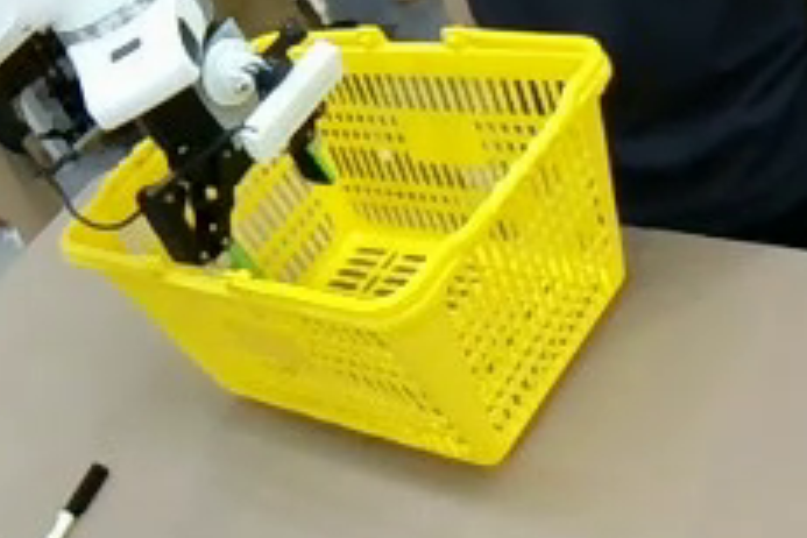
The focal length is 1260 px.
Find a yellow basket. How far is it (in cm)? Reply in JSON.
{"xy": [413, 298], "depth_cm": 68.9}
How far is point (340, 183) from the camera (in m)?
1.05
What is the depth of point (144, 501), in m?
0.95
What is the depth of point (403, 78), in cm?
92.1
